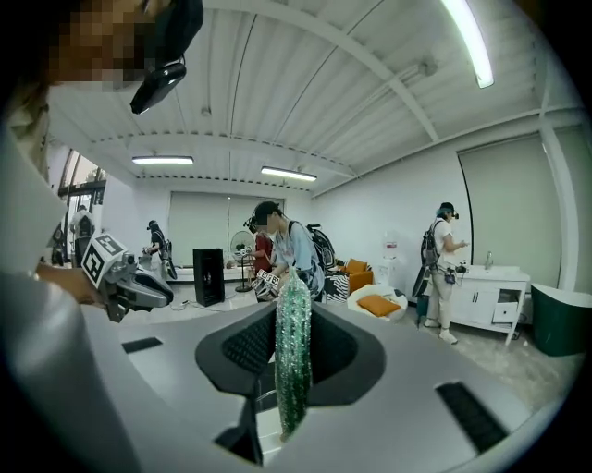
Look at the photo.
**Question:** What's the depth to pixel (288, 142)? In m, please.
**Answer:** around 2.201 meters

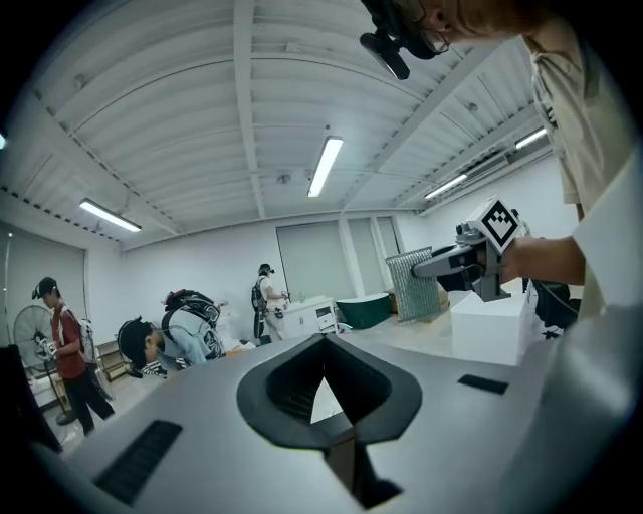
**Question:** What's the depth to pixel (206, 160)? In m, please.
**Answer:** around 1.433 meters

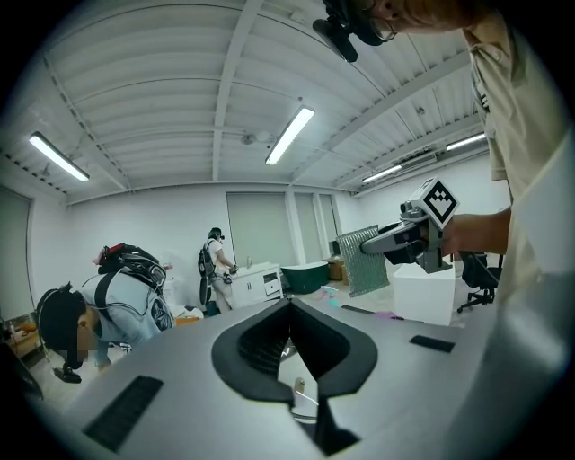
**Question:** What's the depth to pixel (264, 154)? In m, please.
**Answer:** around 2.381 meters

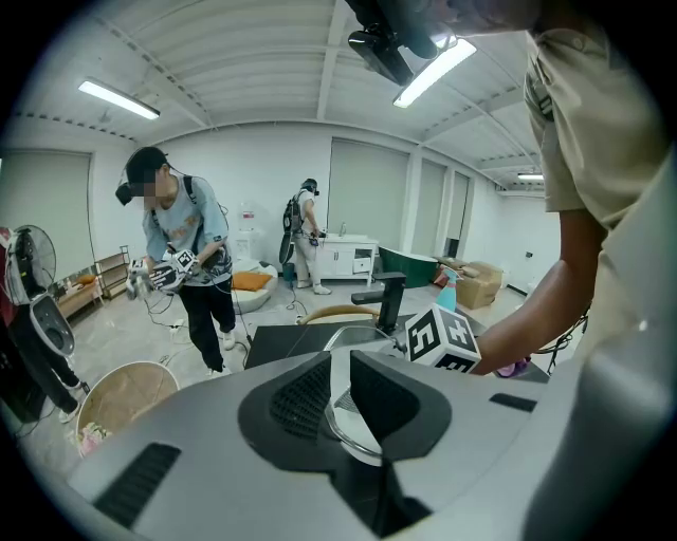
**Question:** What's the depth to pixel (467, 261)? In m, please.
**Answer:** around 3.437 meters

